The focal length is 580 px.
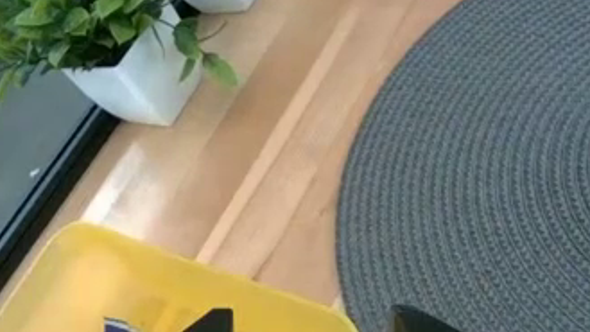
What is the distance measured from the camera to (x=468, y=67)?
0.346m

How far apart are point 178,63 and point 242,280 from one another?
21.6cm

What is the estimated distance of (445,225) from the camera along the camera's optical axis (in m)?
0.286

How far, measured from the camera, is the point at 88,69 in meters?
0.373

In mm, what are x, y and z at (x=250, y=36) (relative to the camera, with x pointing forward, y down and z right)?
(454, -97, -36)

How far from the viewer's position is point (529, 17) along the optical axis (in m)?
0.351

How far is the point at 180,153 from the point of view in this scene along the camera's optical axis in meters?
0.402

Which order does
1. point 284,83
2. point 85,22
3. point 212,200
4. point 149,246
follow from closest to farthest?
point 149,246 → point 85,22 → point 212,200 → point 284,83

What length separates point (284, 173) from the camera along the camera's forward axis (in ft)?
1.151

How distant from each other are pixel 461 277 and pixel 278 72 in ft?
0.674

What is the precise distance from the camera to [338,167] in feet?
1.103

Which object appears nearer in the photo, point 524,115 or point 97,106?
point 524,115

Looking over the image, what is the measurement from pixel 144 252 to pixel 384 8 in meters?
0.239

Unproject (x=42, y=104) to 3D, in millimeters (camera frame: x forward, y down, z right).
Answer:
(2357, -254, -1052)

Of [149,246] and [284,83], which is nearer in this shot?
[149,246]

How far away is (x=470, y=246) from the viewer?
274 millimetres

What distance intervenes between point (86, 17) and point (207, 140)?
4.46 inches

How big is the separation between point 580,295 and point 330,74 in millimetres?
207

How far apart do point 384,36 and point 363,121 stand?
7.1 cm

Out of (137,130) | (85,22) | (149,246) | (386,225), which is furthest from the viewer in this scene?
(137,130)

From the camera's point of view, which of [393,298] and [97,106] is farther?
[97,106]

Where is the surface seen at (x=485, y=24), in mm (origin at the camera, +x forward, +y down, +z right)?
(362, -82, 110)

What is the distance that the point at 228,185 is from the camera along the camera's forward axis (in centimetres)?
36.3
